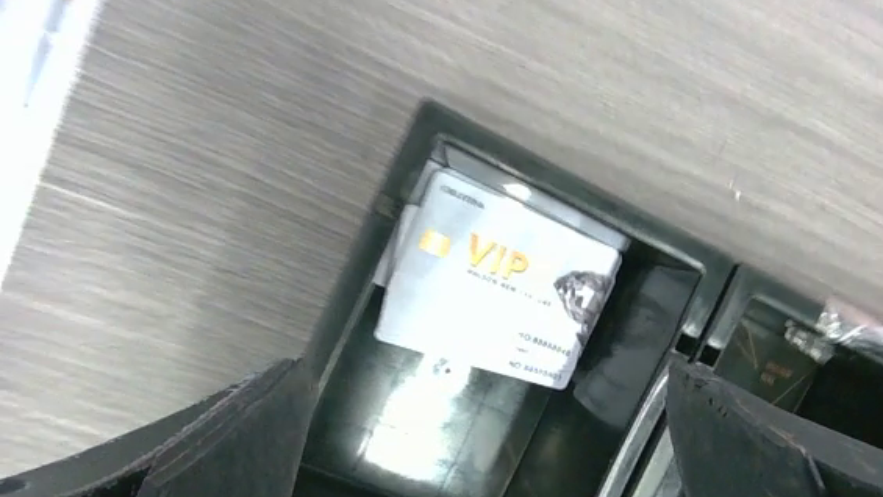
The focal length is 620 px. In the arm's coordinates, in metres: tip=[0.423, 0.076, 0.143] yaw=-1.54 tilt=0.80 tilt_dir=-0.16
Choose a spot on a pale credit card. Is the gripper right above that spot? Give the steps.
Pale credit card: pixel (497, 288)
Spot straight below the gripper: (443, 320)
Offset right in the picture: about 0.022 m
Offset up in the picture: about 0.013 m
Picture right, in the arm's axes = (cos(yaw), sin(yaw)) = (cos(-1.54), sin(-1.54)) = (0.031, -1.000)
Picture up, in the arm's axes = (-sin(yaw), cos(yaw)) = (1.000, 0.031)
Move = offset right * picture right + offset up * picture up = 0.022 * (0.031, -1.000) + 0.013 * (1.000, 0.031) = (0.014, -0.022) m
New position = tip + move = (0.423, 0.076) + (0.014, -0.022) = (0.437, 0.054) m
Length of the move = sqrt(0.014^2 + (-0.022)^2) = 0.026 m
Lined up (within 0.02 m)? 0.026 >= 0.02, so no
